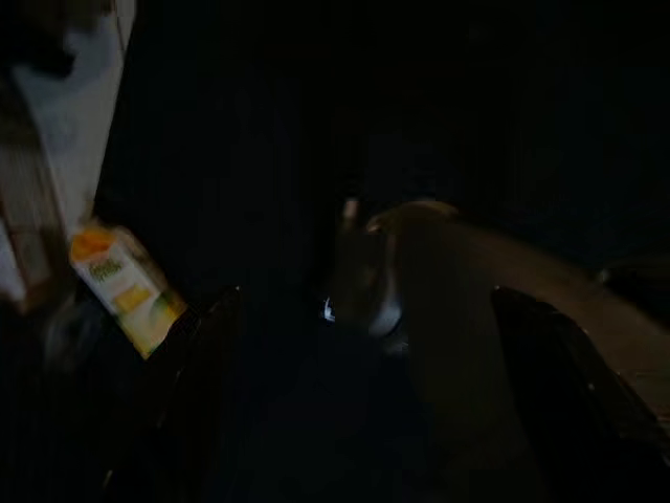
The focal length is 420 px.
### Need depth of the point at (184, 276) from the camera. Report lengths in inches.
23.3

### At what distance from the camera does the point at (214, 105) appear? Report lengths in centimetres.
57.2

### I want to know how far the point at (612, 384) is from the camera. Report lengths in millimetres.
70

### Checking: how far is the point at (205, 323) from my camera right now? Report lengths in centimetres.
8.5

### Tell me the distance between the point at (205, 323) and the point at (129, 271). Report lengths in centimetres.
50.8

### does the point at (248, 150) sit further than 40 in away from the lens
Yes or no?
no

